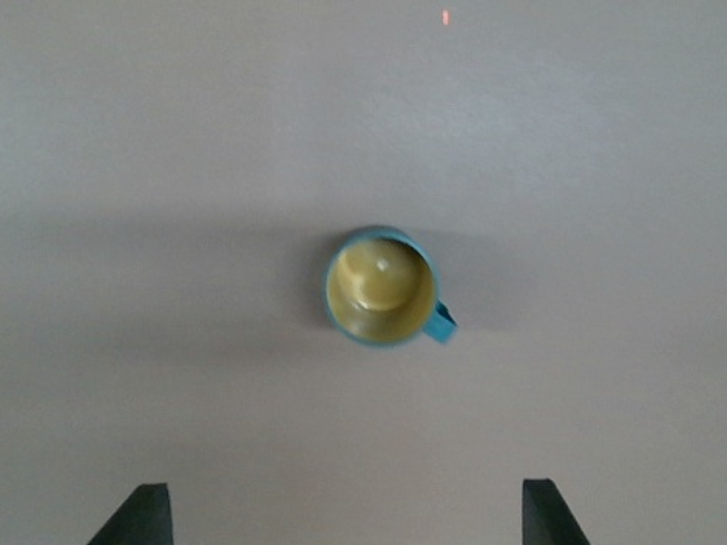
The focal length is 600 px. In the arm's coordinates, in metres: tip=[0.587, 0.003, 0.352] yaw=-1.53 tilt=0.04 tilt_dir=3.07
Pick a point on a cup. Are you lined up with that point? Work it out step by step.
Cup: at (380, 278)
Going straight down, the gripper lands at: (371, 280)
Error right in the image ≈ 0.007 m
Error up in the image ≈ 0.002 m
Image right, in the arm's axes = (cos(yaw), sin(yaw)) = (cos(-1.53), sin(-1.53)) = (0.041, -0.999)
Image up, in the arm's axes = (-sin(yaw), cos(yaw)) = (0.999, 0.041)
Move = error right · image right + error up · image up = 0.007 · (0.041, -0.999) + 0.002 · (0.999, 0.041) = (0.002, -0.007) m
New position = tip + move = (0.587, 0.003) + (0.002, -0.007) = (0.589, -0.004) m
Distance to move = √(0.002² + (-0.007)²) = 0.007 m
Lined up (within 0.02 m)? 0.007 < 0.02, so yes
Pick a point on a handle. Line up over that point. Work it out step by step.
Handle: at (439, 326)
Going straight down, the gripper lands at: (371, 280)
Error right in the image ≈ 0.056 m
Error up in the image ≈ -0.036 m
Image right, in the arm's axes = (cos(yaw), sin(yaw)) = (cos(-1.53), sin(-1.53)) = (0.041, -0.999)
Image up, in the arm's axes = (-sin(yaw), cos(yaw)) = (0.999, 0.041)
Move = error right · image right + error up · image up = 0.056 · (0.041, -0.999) + (-0.036) · (0.999, 0.041) = (-0.034, -0.057) m
New position = tip + move = (0.587, 0.003) + (-0.034, -0.057) = (0.553, -0.054) m
Distance to move = √((-0.034)² + (-0.057)²) = 0.066 m
Lined up before the move (within 0.02 m)? 0.066 ≥ 0.02, so no
